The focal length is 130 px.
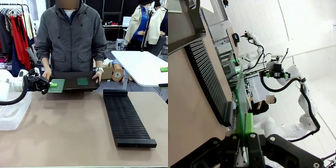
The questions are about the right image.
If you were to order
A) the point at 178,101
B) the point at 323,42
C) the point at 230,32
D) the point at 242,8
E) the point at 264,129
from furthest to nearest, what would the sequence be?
the point at 323,42, the point at 242,8, the point at 230,32, the point at 264,129, the point at 178,101

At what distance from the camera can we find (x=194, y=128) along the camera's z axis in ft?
1.084

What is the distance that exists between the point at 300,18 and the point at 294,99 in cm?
287.8

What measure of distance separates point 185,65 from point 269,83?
4.538 metres

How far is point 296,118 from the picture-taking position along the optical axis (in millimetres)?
3581

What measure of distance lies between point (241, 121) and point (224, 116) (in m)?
0.476

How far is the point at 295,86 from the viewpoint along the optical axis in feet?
16.205

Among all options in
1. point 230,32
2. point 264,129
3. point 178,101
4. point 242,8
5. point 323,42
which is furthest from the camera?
point 323,42

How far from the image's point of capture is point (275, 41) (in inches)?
162.83

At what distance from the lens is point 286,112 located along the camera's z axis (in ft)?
12.851

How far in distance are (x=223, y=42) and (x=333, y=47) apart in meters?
4.485

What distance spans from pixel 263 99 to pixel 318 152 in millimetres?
1862

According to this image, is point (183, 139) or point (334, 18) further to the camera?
point (334, 18)

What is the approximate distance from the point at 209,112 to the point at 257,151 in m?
0.430

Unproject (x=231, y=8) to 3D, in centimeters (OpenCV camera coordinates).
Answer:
(-62.1, -242.3, 351.2)

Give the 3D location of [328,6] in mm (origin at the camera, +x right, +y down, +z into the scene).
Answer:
(2913, -2866, 3447)

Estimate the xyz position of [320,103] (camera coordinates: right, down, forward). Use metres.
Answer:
(2.230, 0.627, 3.680)

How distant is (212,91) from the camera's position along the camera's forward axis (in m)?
0.514

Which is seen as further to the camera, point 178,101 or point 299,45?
point 299,45

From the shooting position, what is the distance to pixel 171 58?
0.305 m

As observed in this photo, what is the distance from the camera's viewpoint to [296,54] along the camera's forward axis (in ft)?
14.389

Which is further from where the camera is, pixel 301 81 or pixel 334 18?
pixel 334 18

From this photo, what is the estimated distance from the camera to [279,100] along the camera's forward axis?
452.7cm
